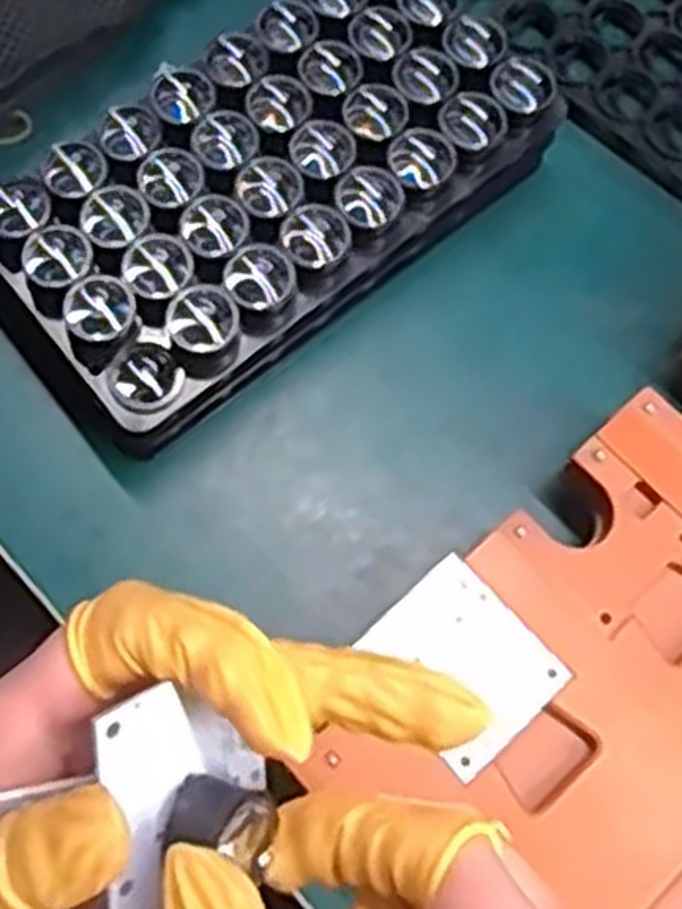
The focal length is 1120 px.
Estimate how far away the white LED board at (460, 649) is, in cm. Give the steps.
Endpoints: (393, 605), (519, 734)
Physical size ≈ 5.3 cm
Size in the image = √((519 − 393)² + (734 − 605)²) = 180 px
Distance = focal length × physical size ÷ size in the image = 1120 × 5.3 ÷ 180 = 33.0 cm
